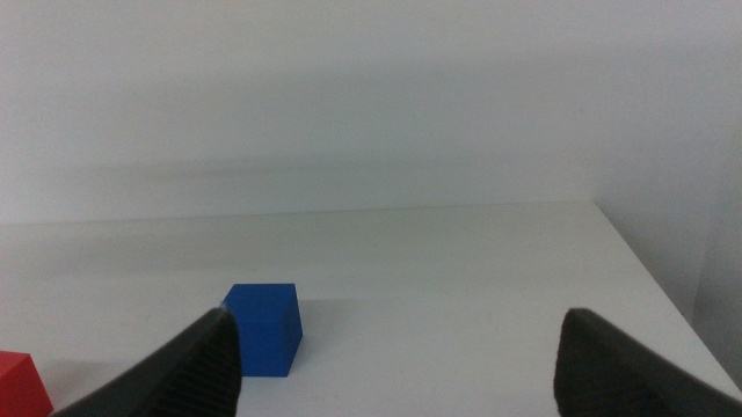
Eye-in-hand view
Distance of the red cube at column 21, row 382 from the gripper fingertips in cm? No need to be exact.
Roughly 33 cm.
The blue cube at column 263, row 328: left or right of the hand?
Hmm, left.
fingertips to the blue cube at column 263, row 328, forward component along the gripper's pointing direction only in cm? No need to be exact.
22 cm more.
